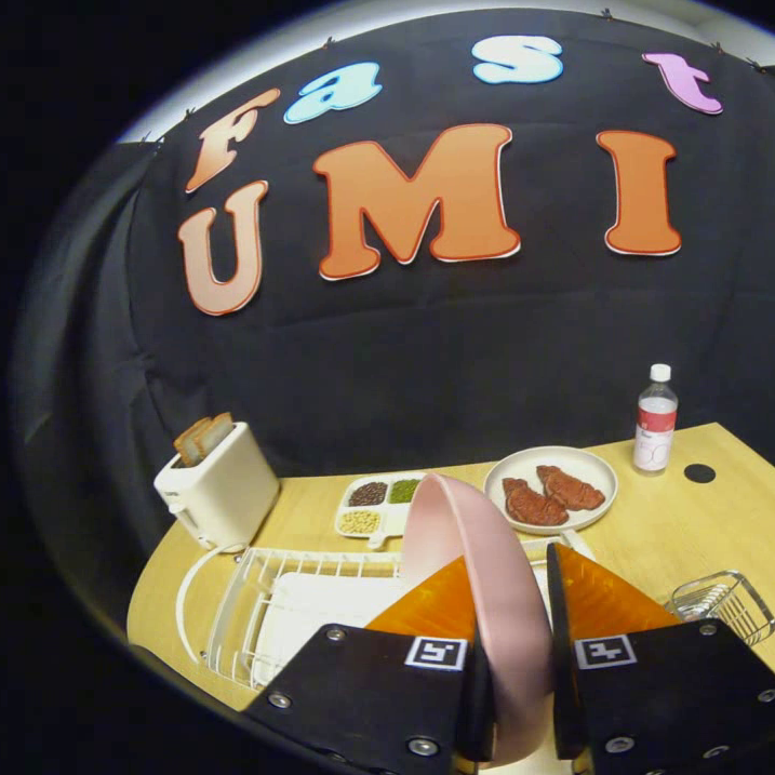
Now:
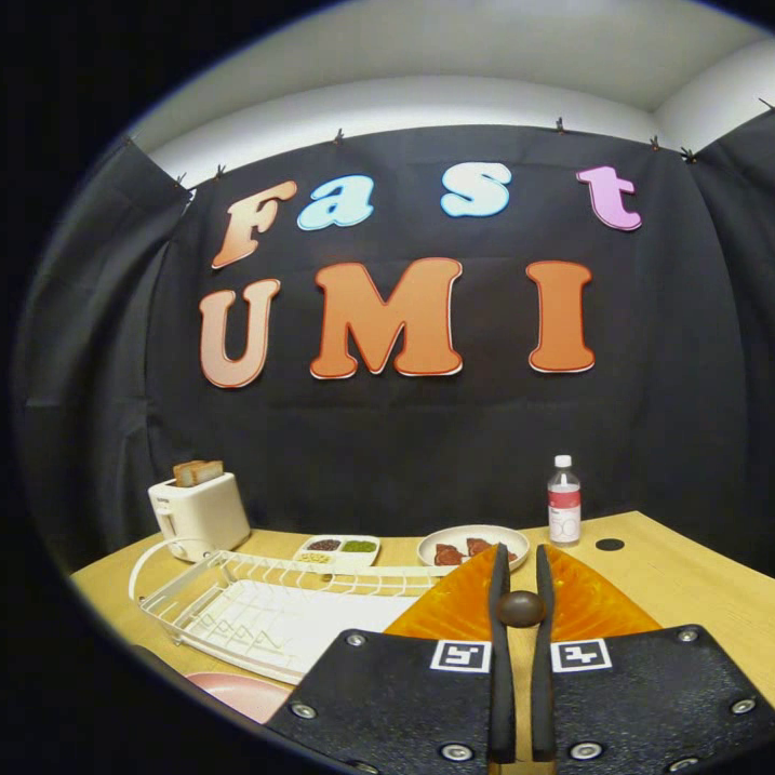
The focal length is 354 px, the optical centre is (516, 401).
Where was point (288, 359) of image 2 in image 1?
[289, 265]
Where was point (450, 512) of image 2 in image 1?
[518, 427]
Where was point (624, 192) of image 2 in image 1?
[698, 80]
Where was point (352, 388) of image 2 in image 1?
[377, 287]
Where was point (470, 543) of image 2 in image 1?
[542, 473]
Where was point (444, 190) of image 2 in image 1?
[476, 60]
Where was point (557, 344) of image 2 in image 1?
[638, 222]
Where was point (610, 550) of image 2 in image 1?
[700, 482]
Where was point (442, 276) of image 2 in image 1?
[486, 142]
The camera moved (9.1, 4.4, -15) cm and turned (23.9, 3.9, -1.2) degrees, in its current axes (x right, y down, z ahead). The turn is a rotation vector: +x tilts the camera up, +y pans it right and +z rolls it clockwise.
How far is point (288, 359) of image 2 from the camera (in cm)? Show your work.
Match in image 1: (289, 265)
Lens distortion: too large to triangulate
Estimated depth: about 70.5 cm
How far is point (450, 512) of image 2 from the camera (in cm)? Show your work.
Match in image 1: (518, 427)
Lens distortion: too large to triangulate
Estimated depth: about 75.8 cm
